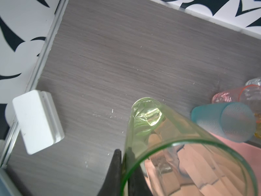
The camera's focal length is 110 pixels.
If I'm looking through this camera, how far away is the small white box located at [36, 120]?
0.274 meters
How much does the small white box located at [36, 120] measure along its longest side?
0.139 meters
